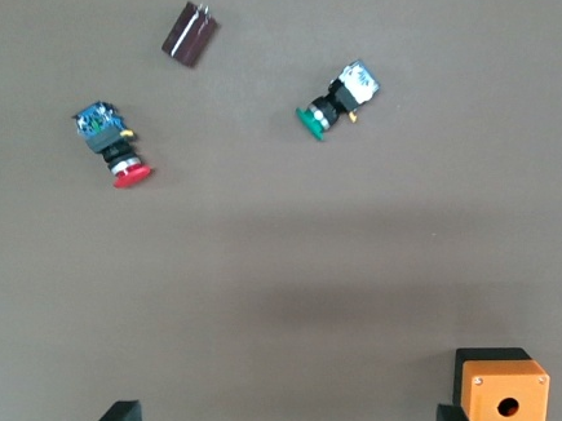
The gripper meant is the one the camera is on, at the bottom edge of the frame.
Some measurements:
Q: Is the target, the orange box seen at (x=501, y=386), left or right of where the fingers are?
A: Right
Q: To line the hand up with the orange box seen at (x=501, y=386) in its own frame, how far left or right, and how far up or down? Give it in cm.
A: 18.7 cm right and 13.0 cm down
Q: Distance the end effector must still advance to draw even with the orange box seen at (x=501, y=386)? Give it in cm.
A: 31.4 cm
